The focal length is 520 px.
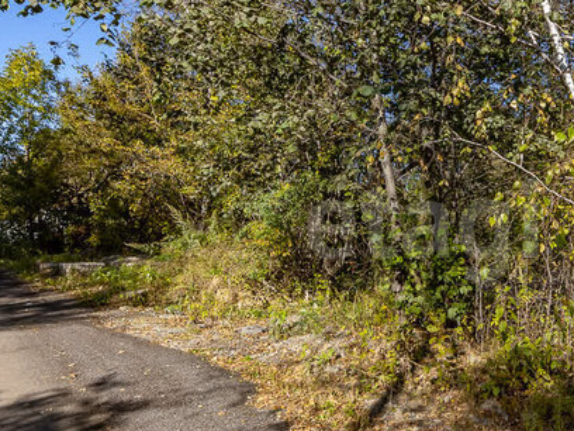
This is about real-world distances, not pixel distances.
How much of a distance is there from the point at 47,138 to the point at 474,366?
19.4 metres

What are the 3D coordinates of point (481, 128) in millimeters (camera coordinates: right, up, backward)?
(2248, 993, -5746)

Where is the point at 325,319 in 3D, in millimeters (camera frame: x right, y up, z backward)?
(635, -1550, -7716)

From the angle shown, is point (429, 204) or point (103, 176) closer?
point (429, 204)

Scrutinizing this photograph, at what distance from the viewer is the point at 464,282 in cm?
597

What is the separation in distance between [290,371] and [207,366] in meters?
1.27

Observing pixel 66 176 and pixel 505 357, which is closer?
pixel 505 357

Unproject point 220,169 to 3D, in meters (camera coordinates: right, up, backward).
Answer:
(-0.85, 0.63, -8.55)

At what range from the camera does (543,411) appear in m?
3.99

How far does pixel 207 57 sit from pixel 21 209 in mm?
16758

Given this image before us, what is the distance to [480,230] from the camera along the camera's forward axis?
617 centimetres

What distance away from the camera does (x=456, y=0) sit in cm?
604

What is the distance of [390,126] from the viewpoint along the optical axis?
705 cm

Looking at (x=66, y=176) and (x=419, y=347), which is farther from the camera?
(x=66, y=176)

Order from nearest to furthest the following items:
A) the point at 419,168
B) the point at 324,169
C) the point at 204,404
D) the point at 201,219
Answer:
1. the point at 204,404
2. the point at 419,168
3. the point at 324,169
4. the point at 201,219

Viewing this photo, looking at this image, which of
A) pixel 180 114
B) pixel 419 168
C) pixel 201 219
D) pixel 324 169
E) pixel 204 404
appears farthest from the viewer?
pixel 201 219

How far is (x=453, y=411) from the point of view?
15.3 ft

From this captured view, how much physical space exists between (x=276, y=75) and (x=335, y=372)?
4.18 metres

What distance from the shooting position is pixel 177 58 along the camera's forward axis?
7926 mm

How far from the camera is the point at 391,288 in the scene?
22.6ft

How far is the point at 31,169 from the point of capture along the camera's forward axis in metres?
21.4

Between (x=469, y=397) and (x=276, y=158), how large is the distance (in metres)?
4.42

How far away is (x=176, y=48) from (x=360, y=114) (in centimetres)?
261
